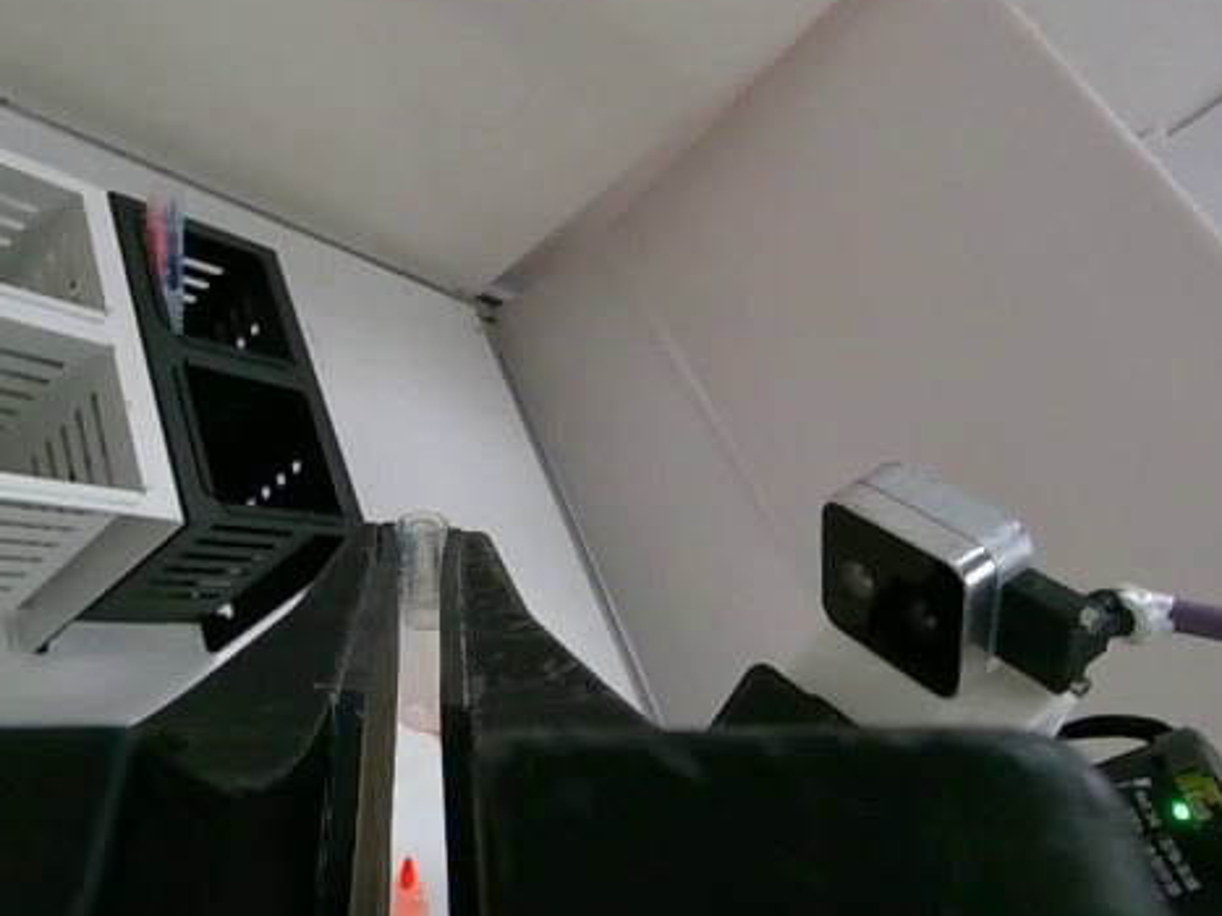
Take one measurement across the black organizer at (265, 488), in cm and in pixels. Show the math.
True size ≈ 22.2 cm
Opposite edges: (217, 650), (242, 243)
Size in pixels = √((242 - 217)² + (650 - 243)²) = 408 px
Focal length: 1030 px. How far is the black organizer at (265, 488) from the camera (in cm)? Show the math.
Depth = focal length · true size / size in pixels = 1030 · 22.2 / 408 = 56.0 cm
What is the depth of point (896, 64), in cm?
87.9
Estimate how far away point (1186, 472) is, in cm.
70.5
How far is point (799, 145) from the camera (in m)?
0.932
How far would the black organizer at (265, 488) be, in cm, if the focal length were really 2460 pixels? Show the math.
Depth = focal length · true size / size in pixels = 2460 · 22.2 / 408 = 133.9 cm
